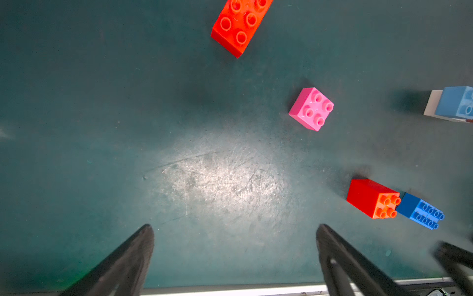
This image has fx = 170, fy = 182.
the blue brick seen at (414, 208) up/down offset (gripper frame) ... Down by 9.3 cm
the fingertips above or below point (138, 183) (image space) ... Below
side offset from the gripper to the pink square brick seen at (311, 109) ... Right by 7.6 cm
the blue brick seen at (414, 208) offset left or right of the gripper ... Right by 25.5 cm
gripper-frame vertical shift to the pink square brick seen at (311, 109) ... Up by 4.3 cm
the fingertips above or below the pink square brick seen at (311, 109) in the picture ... Below
